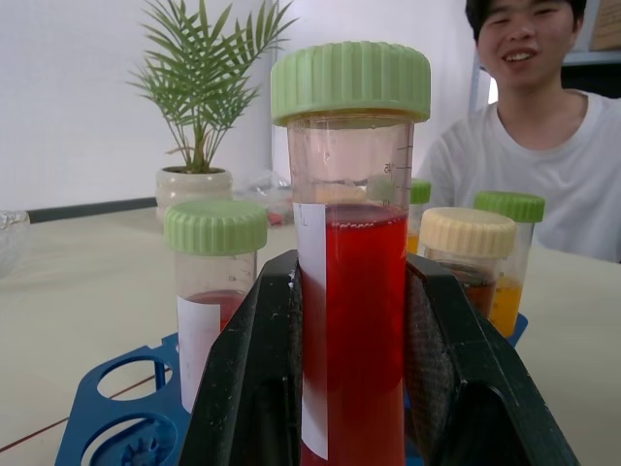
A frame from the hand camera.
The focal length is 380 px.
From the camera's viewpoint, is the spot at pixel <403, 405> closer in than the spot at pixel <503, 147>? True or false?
True
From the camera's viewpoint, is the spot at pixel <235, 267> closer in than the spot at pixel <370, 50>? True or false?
False
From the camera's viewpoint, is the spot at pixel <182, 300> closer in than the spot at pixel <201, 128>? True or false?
True
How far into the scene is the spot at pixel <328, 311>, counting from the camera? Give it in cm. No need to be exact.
8 cm
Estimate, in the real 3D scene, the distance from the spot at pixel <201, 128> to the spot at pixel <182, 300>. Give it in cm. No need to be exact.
41 cm
